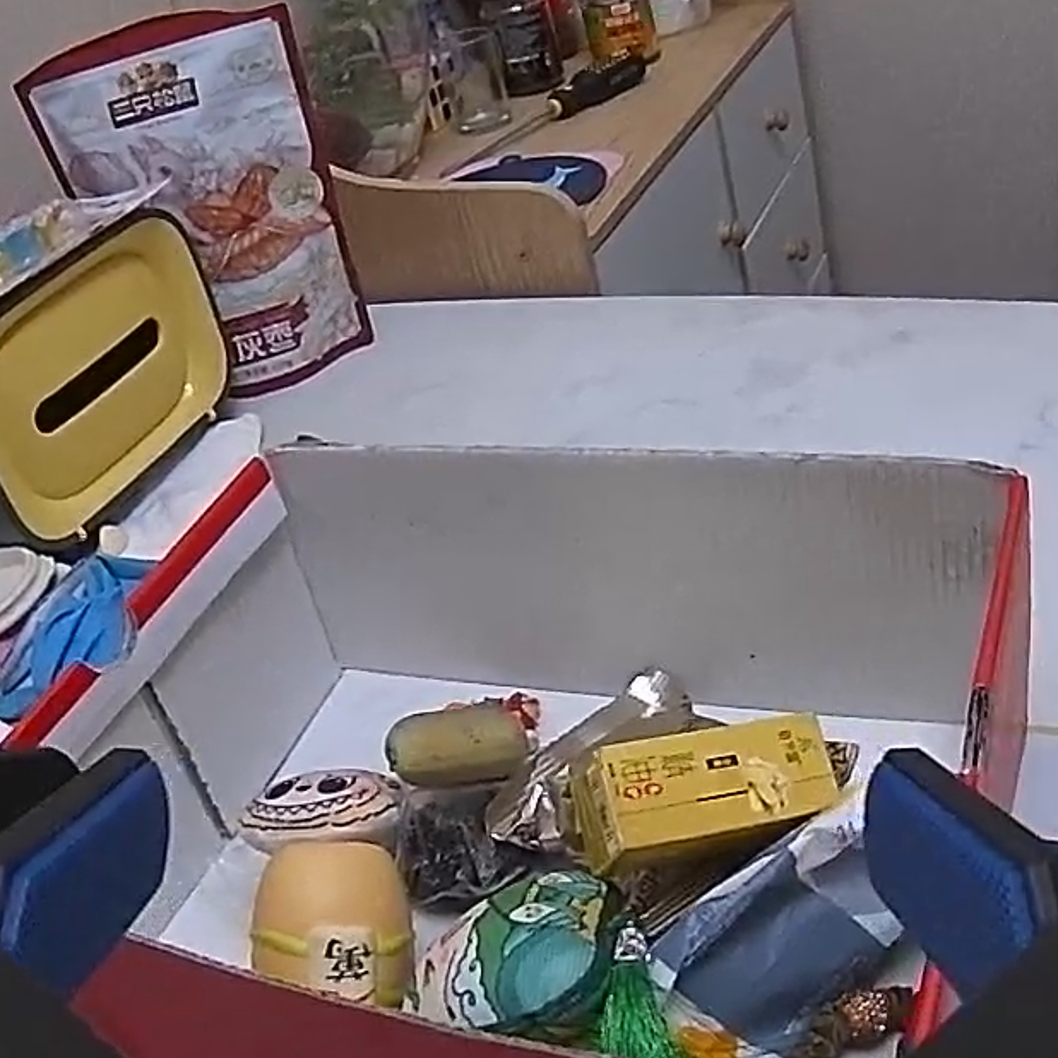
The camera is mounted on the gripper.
Q: Check the length of the yellow box. Use inches. A rough figure will do. Answer in JSON.
A: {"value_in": 3}
Q: For this image, determine the depth of the yellow box. Use inches. A rough figure will do. Answer in JSON.
A: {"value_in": 13}
Q: Tell me if the yellow box would slide into a 0.6in opening without touching the sides. Answer in JSON.
A: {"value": false}
